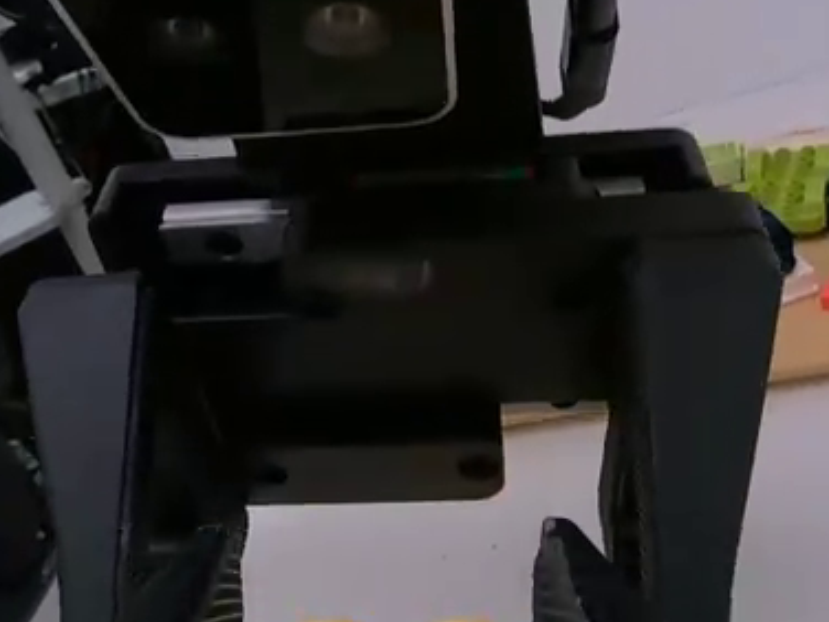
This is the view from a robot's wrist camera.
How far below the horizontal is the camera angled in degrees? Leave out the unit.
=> 29
